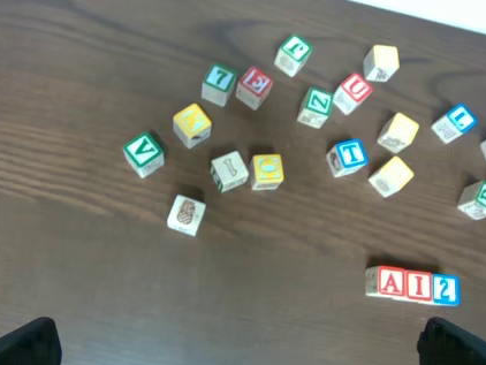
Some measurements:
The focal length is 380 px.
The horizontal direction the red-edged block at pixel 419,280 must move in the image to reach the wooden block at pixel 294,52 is left.
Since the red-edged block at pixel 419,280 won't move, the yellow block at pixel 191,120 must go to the right in the image to meet it.
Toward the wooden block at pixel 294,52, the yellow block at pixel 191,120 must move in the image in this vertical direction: up.
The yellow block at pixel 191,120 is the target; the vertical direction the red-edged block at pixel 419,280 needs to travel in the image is up.
